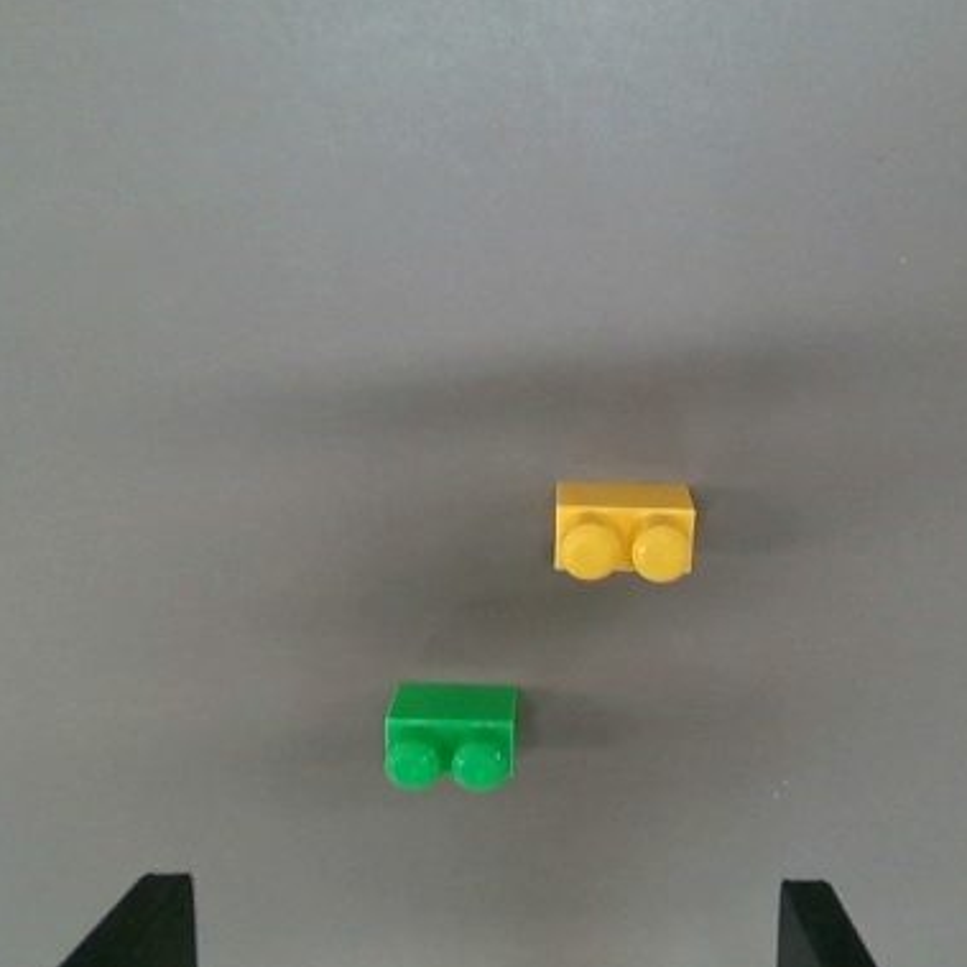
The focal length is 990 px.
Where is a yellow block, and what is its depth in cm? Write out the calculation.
Location: (626, 526)
Opposite edges: (557, 529), (693, 534)
Size in the image = sqrt((693 - 557)^2 + (534 - 529)^2) = 136 px
Physical size ≈ 6.0 cm
Distance from the camera = focal length * physical size / size in the image = 990 * 6.0 / 136 = 43.7 cm
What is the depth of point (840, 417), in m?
0.461
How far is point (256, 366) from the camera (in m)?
0.454
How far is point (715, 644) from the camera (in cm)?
50.5
